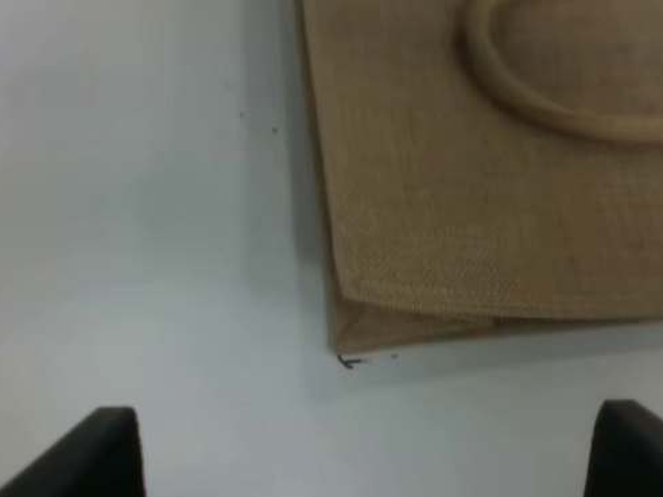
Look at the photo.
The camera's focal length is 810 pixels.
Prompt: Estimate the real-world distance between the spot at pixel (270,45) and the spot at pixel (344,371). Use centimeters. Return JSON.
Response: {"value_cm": 22.1}

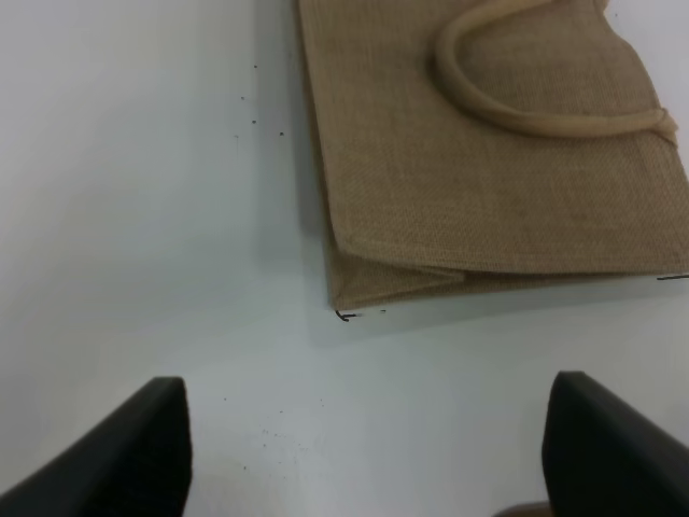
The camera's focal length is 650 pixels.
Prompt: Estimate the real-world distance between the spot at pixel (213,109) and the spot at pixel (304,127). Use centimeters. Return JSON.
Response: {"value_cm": 7.0}

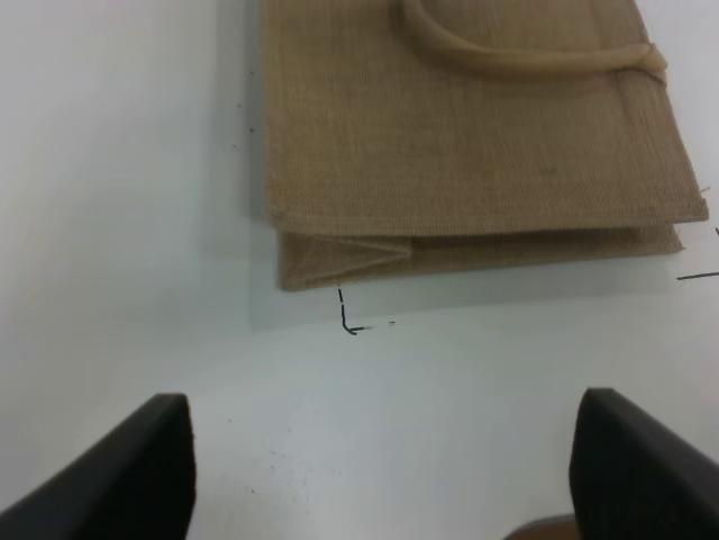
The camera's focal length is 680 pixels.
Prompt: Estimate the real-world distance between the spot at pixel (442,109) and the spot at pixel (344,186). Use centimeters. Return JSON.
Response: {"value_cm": 9.4}

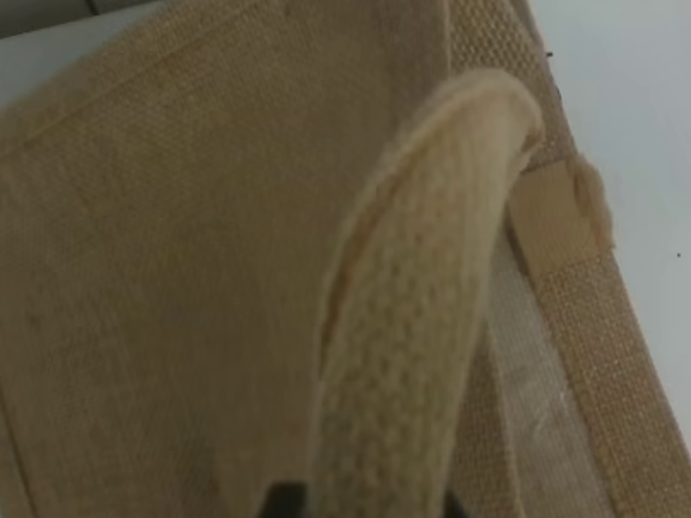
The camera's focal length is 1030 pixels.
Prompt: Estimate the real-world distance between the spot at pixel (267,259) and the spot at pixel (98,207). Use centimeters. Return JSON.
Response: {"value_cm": 7.5}

